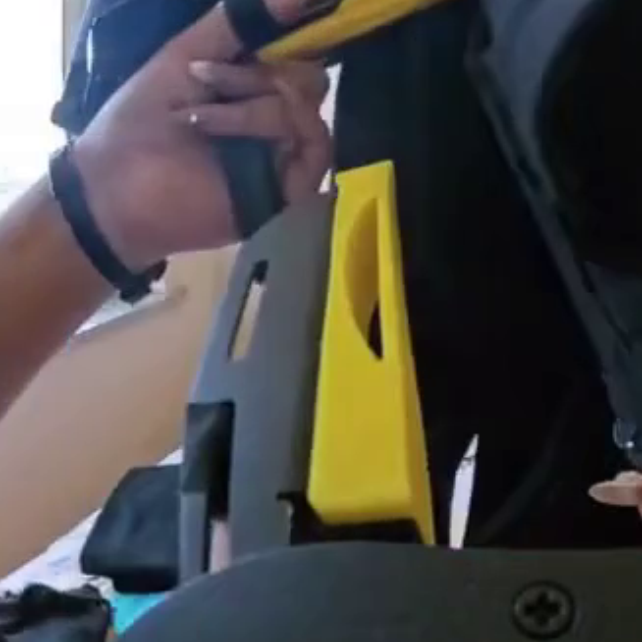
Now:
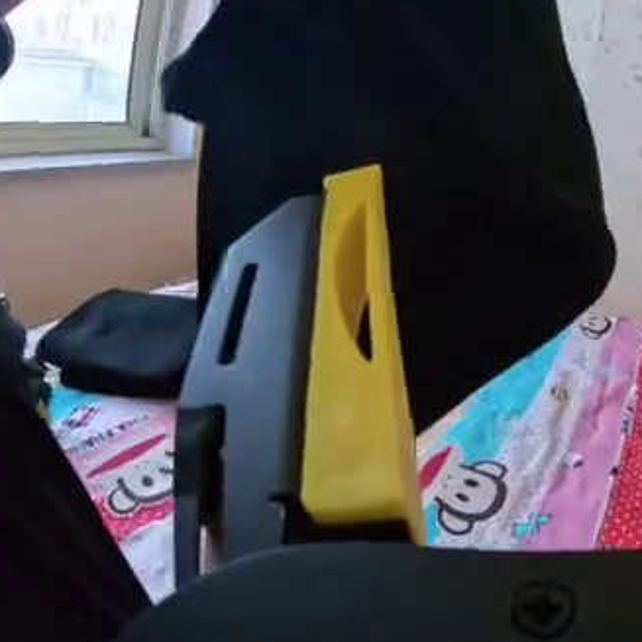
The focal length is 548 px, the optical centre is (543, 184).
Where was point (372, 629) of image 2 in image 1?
on the gripper
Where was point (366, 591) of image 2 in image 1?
on the gripper
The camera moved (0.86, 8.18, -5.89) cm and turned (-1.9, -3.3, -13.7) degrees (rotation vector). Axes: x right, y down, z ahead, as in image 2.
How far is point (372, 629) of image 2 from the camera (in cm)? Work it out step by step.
Match in image 1: it moves with the camera, so can't triangulate
Depth ≈ 4.2 cm
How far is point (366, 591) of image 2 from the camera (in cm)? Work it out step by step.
Match in image 1: it moves with the camera, so can't triangulate
Depth ≈ 4.5 cm
